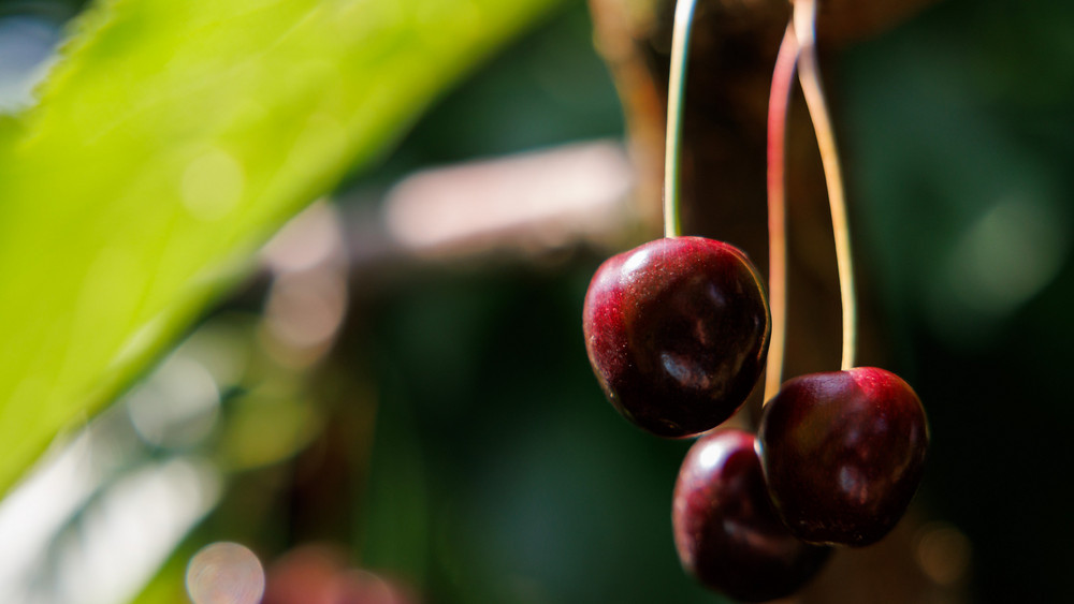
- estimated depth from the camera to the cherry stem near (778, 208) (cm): 16.0
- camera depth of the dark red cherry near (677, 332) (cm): 13.6
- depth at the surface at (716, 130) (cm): 19.4
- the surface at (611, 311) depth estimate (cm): 14.0
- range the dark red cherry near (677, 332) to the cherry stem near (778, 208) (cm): 3.2
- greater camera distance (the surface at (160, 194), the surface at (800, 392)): surface at (160, 194)
